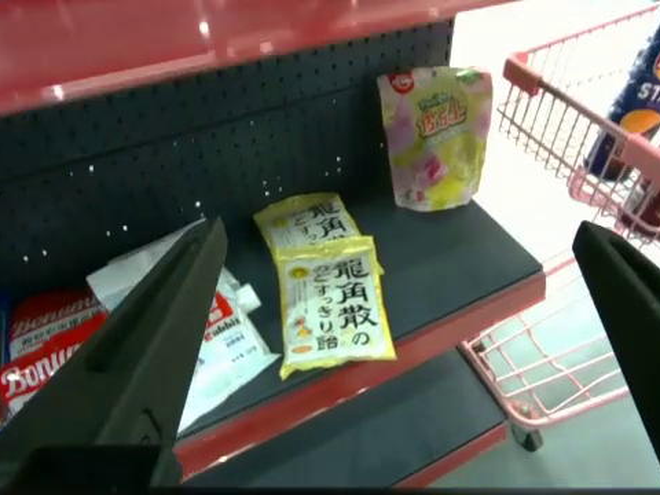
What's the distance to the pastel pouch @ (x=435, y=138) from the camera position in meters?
approx. 0.628 m
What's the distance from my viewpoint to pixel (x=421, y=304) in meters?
approx. 0.566 m
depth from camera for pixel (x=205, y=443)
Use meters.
approx. 0.476 m
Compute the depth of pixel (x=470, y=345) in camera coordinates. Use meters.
approx. 0.943 m
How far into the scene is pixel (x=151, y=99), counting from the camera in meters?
approx. 0.530 m
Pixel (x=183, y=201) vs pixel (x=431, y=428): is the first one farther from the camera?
no
